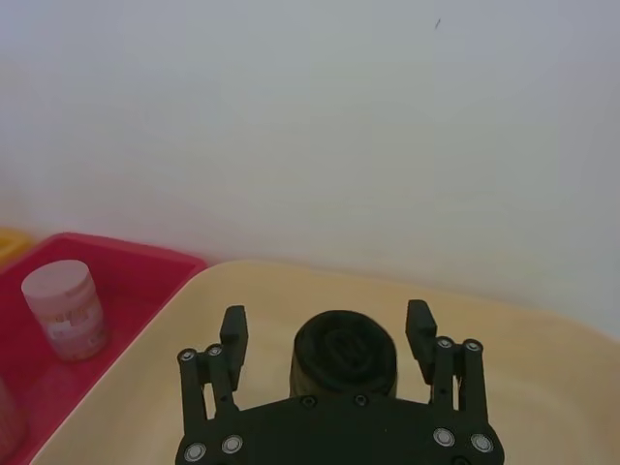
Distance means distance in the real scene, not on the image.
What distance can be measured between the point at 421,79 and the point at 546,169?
117mm

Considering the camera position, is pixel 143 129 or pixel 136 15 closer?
pixel 136 15

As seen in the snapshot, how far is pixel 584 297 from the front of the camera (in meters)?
0.334

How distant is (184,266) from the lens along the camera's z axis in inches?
14.52

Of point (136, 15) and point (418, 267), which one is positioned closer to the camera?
point (136, 15)

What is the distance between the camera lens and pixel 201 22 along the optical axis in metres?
0.280

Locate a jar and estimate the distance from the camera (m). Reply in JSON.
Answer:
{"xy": [64, 310], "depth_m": 0.310}

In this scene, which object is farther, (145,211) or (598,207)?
(145,211)

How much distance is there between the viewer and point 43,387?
31.8 cm

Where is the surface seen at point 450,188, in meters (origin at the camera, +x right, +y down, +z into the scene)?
(0.113, -0.036, 0.309)

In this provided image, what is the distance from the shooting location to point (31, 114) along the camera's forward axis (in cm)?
34.4

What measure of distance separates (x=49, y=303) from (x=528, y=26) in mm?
403

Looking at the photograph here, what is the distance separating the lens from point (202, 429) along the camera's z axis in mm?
107

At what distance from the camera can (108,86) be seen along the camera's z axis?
31.8 cm

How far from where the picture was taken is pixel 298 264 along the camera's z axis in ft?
1.229

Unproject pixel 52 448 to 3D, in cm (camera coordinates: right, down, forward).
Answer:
(-14.1, 11.8, 20.6)

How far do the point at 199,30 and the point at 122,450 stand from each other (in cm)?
30.6

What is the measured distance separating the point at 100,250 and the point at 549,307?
0.439m
